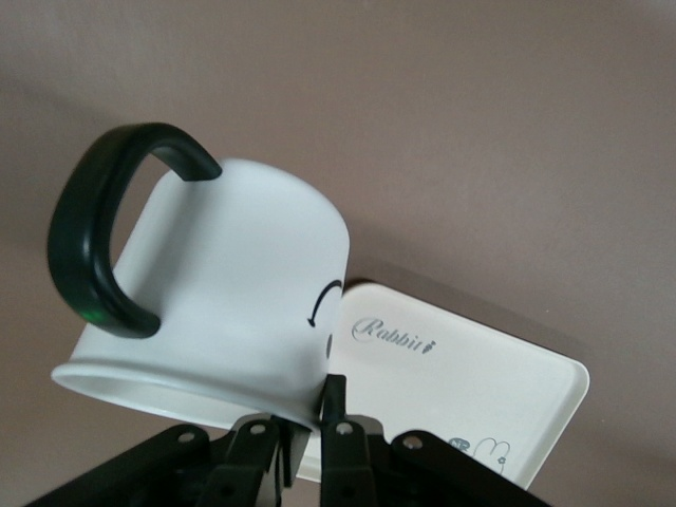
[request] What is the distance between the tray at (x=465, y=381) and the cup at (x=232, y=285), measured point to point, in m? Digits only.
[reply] 0.366
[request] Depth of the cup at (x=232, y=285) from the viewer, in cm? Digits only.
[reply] 12.8
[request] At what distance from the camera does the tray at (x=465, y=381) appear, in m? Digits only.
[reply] 0.431
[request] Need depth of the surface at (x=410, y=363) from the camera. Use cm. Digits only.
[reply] 41.4
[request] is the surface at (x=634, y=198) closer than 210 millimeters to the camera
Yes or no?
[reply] No
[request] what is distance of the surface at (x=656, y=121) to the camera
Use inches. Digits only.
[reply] 15.3
